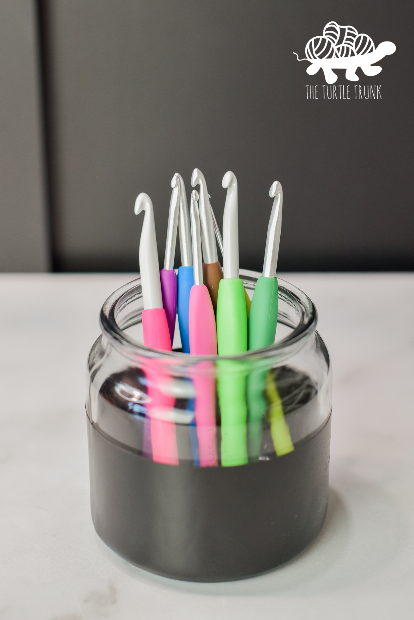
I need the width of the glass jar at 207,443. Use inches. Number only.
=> 4.0
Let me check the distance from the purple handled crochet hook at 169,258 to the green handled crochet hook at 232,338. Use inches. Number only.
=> 2.0
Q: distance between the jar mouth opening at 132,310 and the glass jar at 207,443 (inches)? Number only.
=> 3.3
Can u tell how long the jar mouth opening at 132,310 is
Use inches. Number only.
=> 3.7
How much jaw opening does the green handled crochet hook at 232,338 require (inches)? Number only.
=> 0.5
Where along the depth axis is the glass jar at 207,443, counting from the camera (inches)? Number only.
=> 15.3
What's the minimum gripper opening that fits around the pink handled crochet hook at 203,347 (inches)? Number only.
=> 0.4
